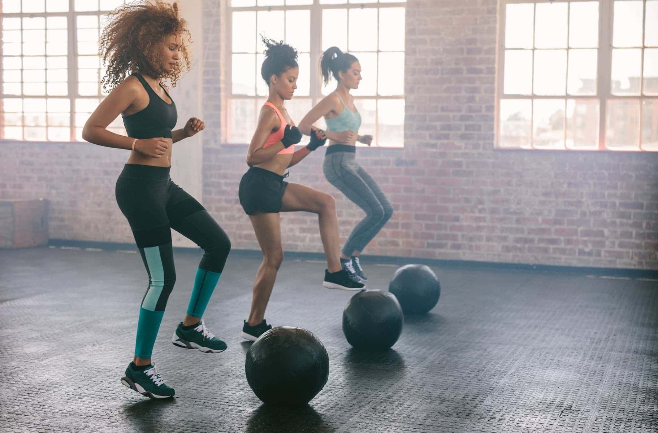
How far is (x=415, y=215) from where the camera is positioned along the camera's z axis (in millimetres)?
7965

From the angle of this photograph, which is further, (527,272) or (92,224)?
(92,224)

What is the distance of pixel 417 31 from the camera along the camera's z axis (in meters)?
7.85

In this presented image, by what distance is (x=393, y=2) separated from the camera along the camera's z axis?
317 inches

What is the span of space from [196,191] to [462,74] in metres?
3.28

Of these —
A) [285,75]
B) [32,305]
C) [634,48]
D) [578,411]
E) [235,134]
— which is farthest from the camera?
[235,134]

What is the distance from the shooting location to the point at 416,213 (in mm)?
7965

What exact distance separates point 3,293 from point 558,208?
5.21 meters

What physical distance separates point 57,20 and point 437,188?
5.14 m

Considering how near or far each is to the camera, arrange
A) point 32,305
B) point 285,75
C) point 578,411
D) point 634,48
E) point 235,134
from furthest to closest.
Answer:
point 235,134
point 634,48
point 32,305
point 285,75
point 578,411

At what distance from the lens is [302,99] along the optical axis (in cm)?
844

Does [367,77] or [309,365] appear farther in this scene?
[367,77]

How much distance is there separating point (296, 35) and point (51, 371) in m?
5.59

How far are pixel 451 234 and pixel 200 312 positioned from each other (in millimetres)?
4650

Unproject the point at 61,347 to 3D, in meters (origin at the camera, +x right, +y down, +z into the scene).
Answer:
(-1.50, 0.74, 4.20)

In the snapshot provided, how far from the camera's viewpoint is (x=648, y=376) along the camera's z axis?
3678mm

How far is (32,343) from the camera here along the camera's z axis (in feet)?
14.1

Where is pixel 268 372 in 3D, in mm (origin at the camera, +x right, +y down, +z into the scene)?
(-247, 644, 3082)

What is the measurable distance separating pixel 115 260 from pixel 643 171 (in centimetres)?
551

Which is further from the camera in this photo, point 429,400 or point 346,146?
point 346,146

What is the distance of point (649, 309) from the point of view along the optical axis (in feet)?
18.3

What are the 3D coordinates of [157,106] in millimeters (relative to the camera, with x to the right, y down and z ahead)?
(-722, -463, 3162)

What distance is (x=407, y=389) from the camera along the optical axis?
342cm
